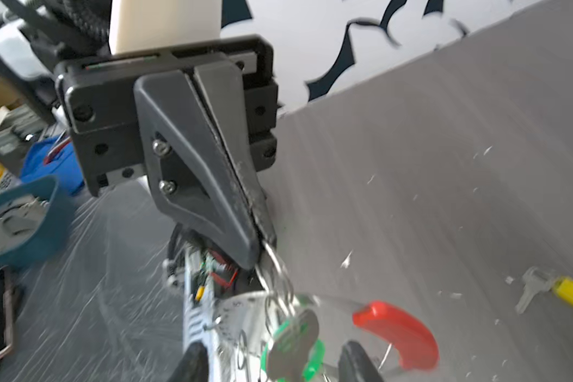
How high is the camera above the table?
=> Approximately 43.2 centimetres
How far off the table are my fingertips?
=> Approximately 33.6 centimetres
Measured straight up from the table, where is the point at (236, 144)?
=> Approximately 34.7 centimetres
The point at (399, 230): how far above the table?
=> Approximately 0.0 centimetres
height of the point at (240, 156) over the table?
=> Approximately 34.5 centimetres
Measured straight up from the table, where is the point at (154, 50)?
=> Approximately 36.9 centimetres
